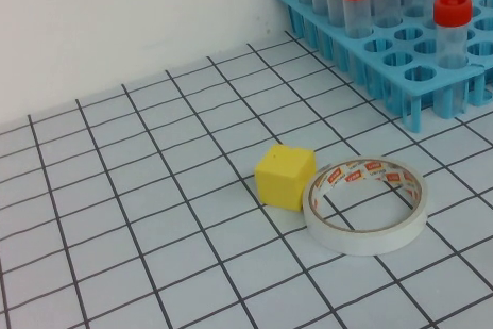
Cutting the photo along a vertical line between the yellow cube @ (285, 169) and the tape roll @ (360, 243), which half, left or right, would the yellow cube @ (285, 169) end up in?
Answer: Left.
If the arm slides the yellow cube @ (285, 169) to the right in the image, does that move it toward or away from the tape roll @ (360, 243)?
Answer: Toward.
If a slot were just wide enough for the tape roll @ (360, 243) to pass through, could the yellow cube @ (285, 169) pass through it too?
Answer: Yes.
If the tape roll @ (360, 243) were set centered on the yellow cube @ (285, 169), would some of the yellow cube @ (285, 169) still show around it when seen from above?
Answer: No.
